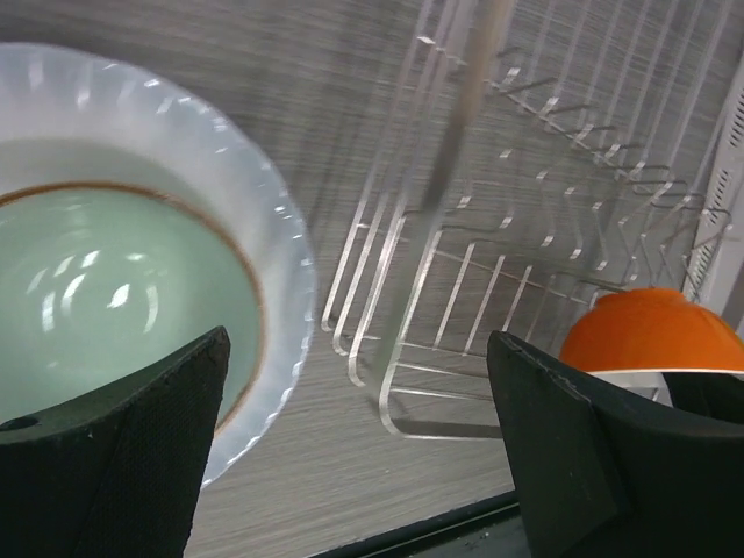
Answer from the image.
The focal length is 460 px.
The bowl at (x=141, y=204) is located 9.5 cm from the end effector's fingertips.
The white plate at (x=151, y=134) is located 12.4 cm from the end effector's fingertips.
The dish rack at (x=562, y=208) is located 28.8 cm from the end effector's fingertips.
